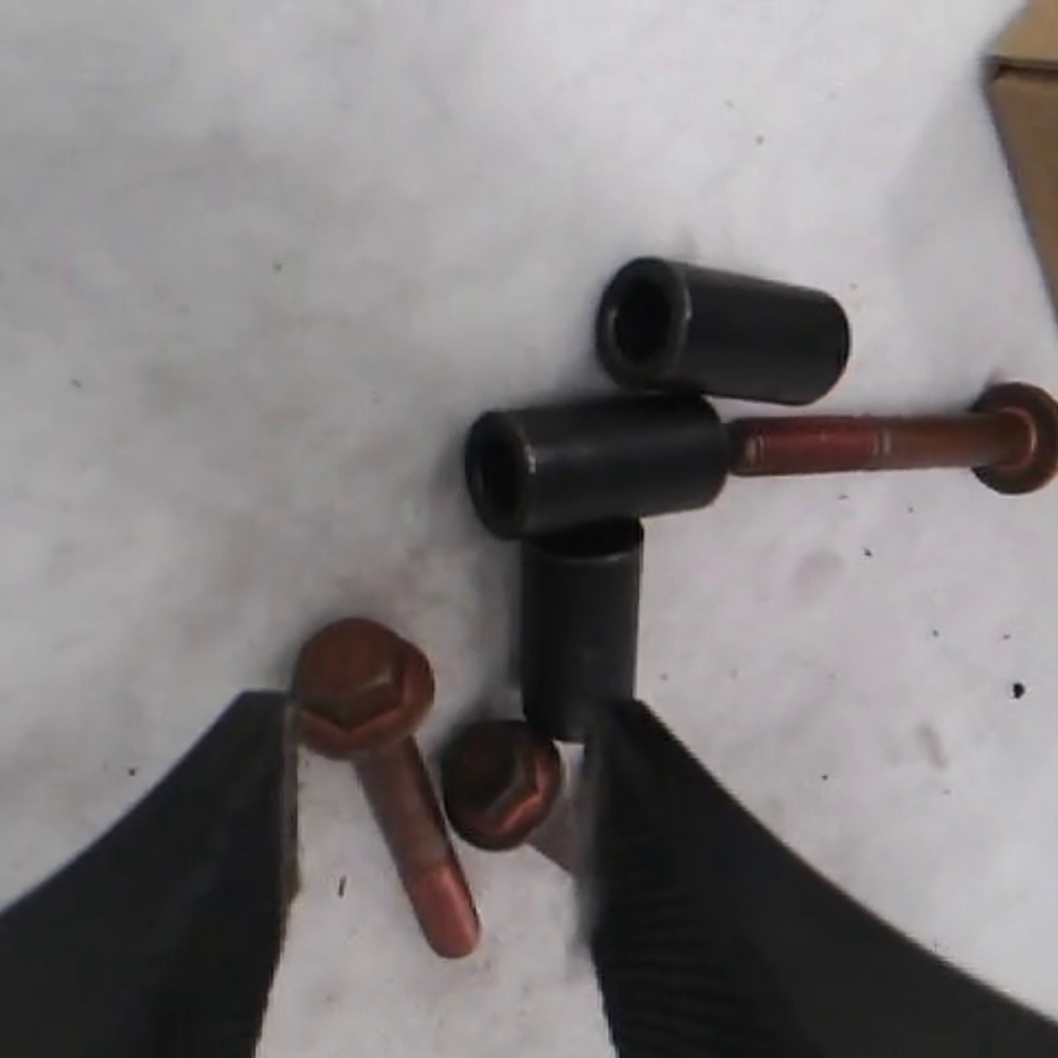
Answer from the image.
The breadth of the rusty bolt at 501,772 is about 2 cm.
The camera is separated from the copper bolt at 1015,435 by 20 cm.
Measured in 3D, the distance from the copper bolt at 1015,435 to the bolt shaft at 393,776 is 13 cm.
